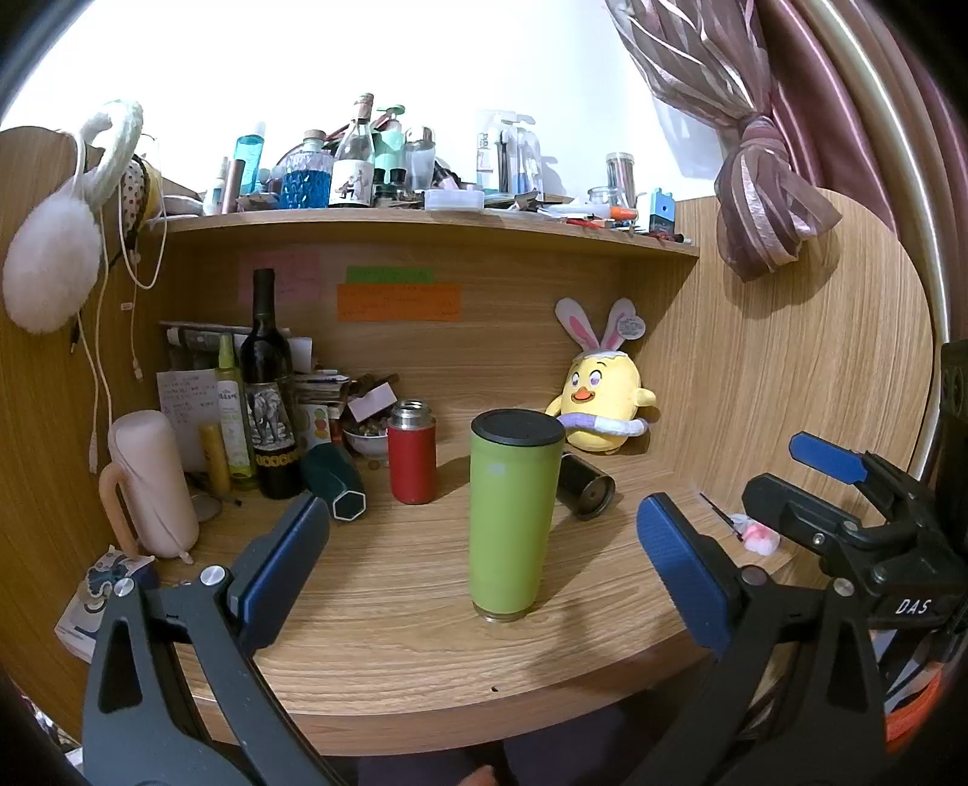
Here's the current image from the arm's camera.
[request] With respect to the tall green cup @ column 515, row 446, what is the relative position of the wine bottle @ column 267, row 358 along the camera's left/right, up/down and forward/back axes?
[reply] Left: 11 inches, up: 3 inches, forward: 6 inches
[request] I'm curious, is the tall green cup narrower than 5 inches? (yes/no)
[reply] Yes
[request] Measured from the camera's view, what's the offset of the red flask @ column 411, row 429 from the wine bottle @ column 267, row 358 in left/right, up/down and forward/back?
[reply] Right: 7 inches, down: 3 inches, forward: 2 inches
